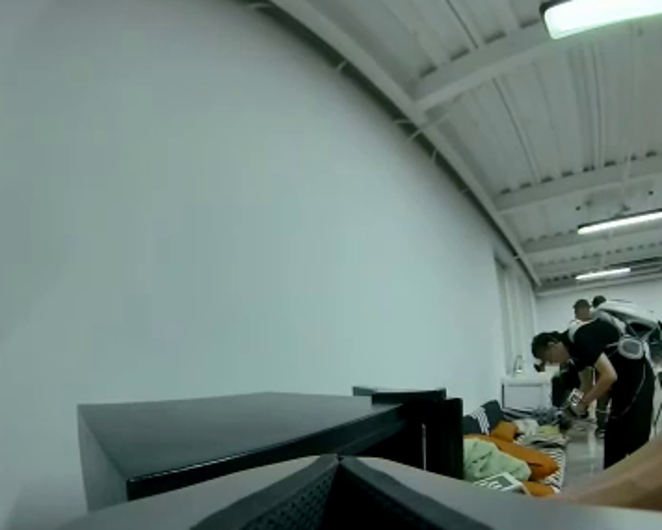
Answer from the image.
[request] i need the depth for the surface at (432,304)
In feet, please. Digits only.
[reply] 5.3
[request] Please report the distance between the lens and the surface at (558,209). In feet, please. Digits only.
[reply] 9.6
[request] In this picture, how far from the camera is the surface at (562,443), in feet? Digits only.
[reply] 4.4
[request] Please give distance of the surface at (562,443) from the surface at (331,432). In feet, please. Digits only.
[reply] 7.4
